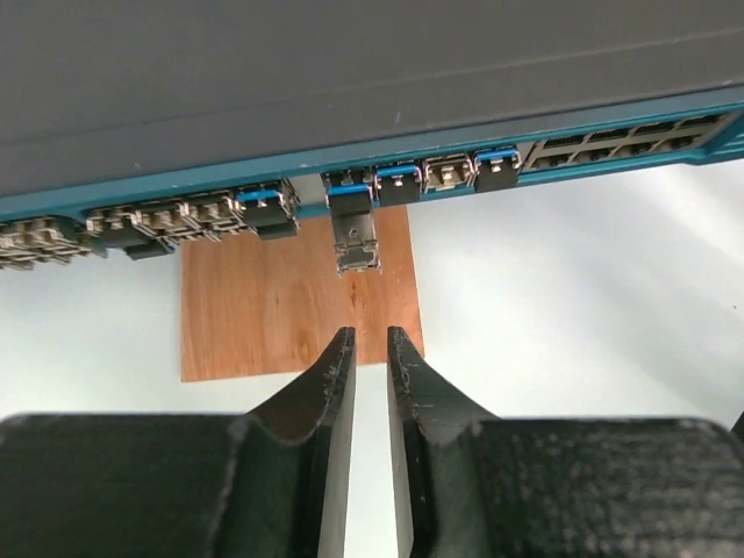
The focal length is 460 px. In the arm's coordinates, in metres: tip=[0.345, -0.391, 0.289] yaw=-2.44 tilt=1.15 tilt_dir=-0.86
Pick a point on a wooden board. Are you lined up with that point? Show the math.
Wooden board: pixel (264, 305)
Where the gripper would land if it went straight down: (383, 382)
Gap right in the picture: about -0.109 m
Gap up in the picture: about 0.070 m
Picture right, in the arm's axes = (cos(yaw), sin(yaw)) = (cos(-2.44), sin(-2.44)) = (-0.764, -0.645)
Picture up, in the arm's axes = (-sin(yaw), cos(yaw)) = (0.645, -0.764)
Move = gap right * picture right + gap up * picture up = -0.109 * (-0.764, -0.645) + 0.070 * (0.645, -0.764) = (0.128, 0.017) m
Goal = tip + move = (0.345, -0.391) + (0.128, 0.017) = (0.473, -0.374) m
Distance to move = sqrt(0.128^2 + 0.017^2) = 0.129 m
Lined up (within 0.02 m)? 0.129 >= 0.02, so no
